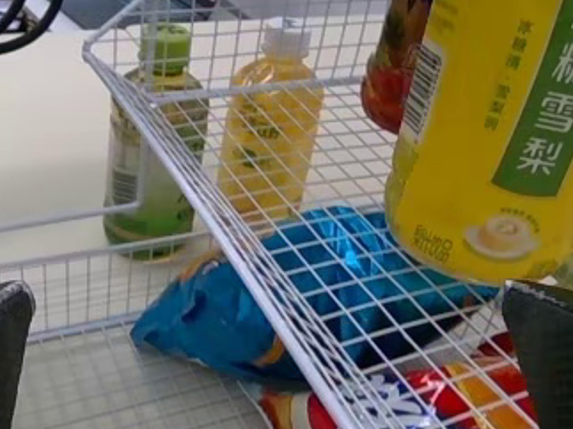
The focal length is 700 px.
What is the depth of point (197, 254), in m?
0.514
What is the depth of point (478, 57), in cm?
19.2
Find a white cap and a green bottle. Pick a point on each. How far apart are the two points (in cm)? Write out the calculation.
White cap: at (288, 36), depth ≈ 43.8 cm
Green bottle: at (165, 213), depth ≈ 47.8 cm
Gap across the image ≈ 13.6 cm
Depth gap = 47.8 - 43.8 = 4.0 cm
Straight-line distance = √(gap across the image² + depth gap²) = √(13.6² + 4.0²) = 14.2 cm
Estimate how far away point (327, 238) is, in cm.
36.5
